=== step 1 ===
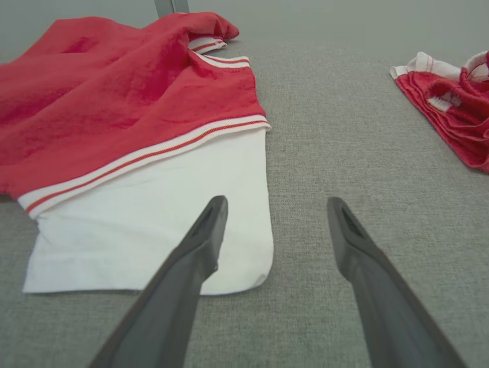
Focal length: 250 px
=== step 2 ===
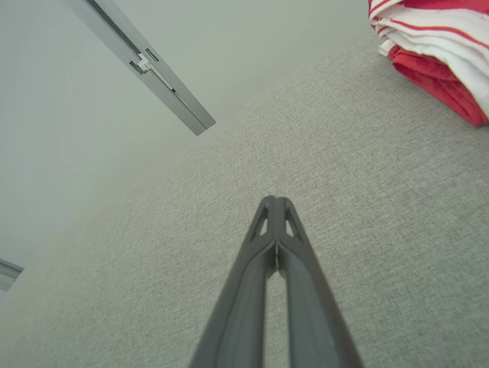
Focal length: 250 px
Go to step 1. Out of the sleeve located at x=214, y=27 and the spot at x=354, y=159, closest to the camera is the spot at x=354, y=159.
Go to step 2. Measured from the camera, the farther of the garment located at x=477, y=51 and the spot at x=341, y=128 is the spot at x=341, y=128.
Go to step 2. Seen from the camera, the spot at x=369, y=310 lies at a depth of 5.0 inches.
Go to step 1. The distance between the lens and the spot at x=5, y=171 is 7.0 inches.
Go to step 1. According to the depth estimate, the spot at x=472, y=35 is 22.5 inches from the camera.
